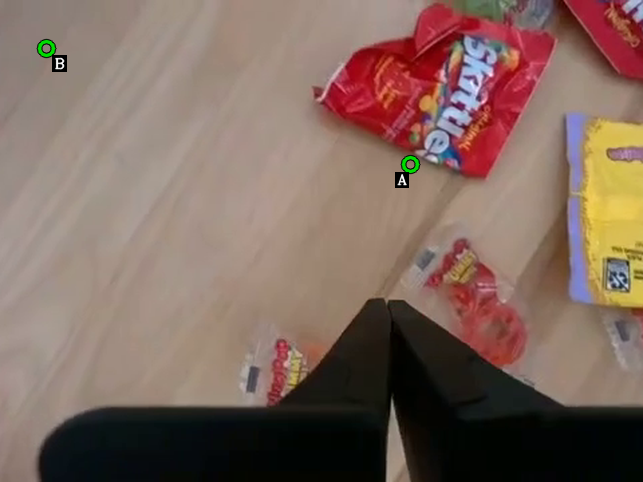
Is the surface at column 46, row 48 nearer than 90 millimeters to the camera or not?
Nope
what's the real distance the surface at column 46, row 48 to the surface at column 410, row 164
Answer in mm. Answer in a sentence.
The surface at column 46, row 48 and the surface at column 410, row 164 sit about 154 millimeters from each other.
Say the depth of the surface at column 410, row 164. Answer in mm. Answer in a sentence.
From where the picture was taken, the surface at column 410, row 164 is about 181 millimeters away.
